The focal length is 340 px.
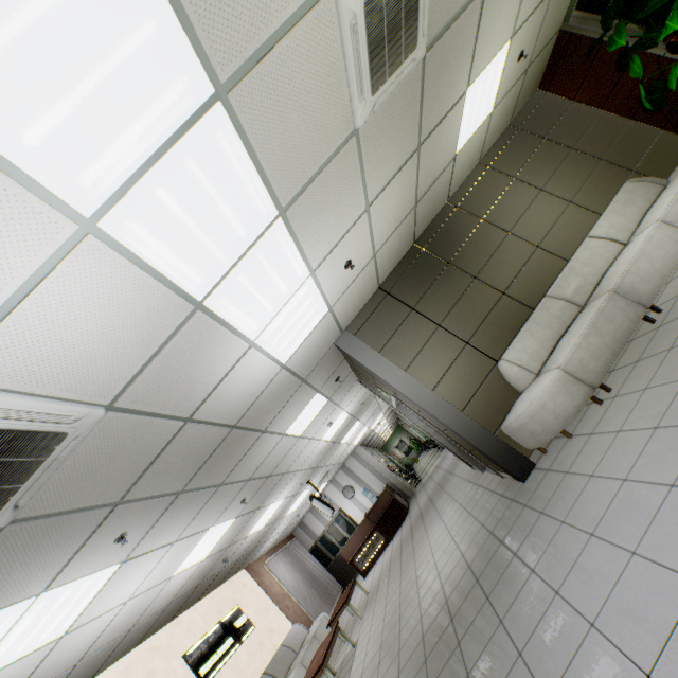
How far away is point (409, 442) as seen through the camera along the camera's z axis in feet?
107

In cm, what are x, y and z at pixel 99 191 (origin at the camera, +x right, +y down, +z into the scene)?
(-118, -72, 166)

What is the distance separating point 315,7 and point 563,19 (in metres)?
5.88

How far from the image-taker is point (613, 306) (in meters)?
4.13

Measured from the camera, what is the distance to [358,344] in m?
5.45

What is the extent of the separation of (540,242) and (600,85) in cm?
302

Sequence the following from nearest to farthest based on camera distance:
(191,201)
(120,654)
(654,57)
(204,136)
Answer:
(204,136) < (191,201) < (654,57) < (120,654)

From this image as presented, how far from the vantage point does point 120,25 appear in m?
1.39

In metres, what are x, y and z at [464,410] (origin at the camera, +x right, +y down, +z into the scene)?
(1.81, 1.03, 4.89)

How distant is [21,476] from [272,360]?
2440 mm

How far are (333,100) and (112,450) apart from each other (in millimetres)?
3282

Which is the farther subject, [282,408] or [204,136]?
[282,408]

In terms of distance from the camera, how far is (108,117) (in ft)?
5.00

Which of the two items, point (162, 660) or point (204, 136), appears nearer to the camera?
point (204, 136)

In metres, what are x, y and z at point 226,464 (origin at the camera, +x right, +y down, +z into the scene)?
(-1.62, 1.81, 4.88)

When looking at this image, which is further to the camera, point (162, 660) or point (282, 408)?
point (162, 660)

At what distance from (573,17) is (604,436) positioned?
6.53 metres

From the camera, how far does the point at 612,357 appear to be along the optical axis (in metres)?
3.97

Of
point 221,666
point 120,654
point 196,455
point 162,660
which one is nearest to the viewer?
point 196,455

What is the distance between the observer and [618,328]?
4043 mm

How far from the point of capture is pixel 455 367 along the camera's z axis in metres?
5.10

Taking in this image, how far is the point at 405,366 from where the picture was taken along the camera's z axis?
17.2 ft

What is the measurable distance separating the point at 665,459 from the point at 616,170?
5.41 m
